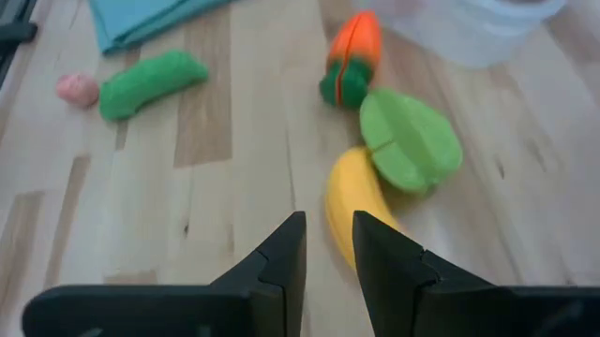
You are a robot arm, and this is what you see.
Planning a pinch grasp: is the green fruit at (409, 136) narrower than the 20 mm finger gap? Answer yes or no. No
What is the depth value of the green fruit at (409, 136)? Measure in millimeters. 179 mm
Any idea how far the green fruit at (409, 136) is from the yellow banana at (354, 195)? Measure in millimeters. 48 mm
